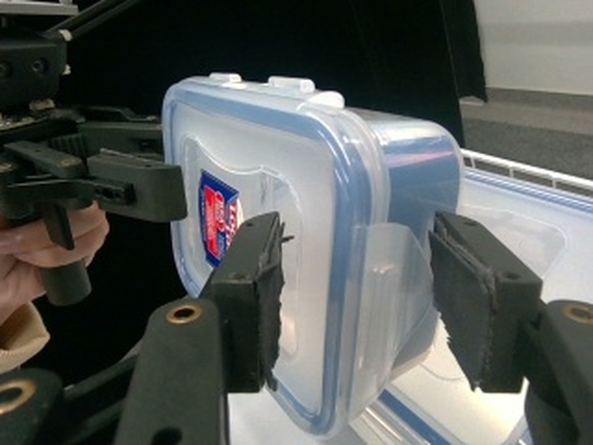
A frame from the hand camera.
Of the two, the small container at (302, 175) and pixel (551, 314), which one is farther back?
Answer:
small container at (302, 175)
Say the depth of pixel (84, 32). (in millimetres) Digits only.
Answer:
951
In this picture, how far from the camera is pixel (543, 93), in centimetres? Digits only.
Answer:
174.8
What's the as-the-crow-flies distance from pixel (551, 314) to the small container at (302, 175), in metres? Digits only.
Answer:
0.059
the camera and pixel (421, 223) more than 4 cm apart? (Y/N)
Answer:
Y
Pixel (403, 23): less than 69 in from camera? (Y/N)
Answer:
Y
